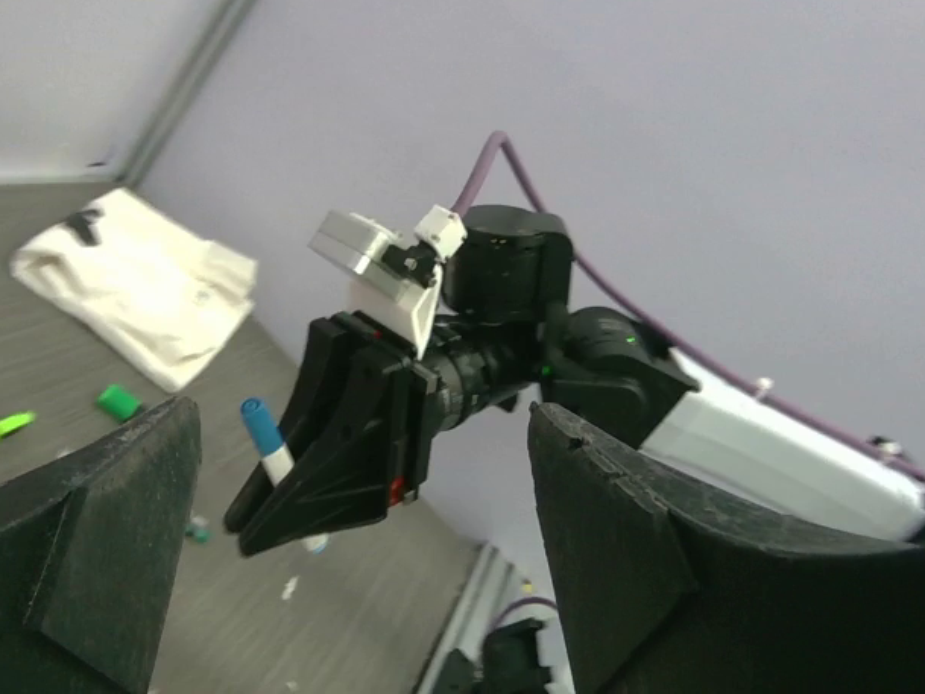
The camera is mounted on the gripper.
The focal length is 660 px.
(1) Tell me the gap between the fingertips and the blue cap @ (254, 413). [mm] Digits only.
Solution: 190
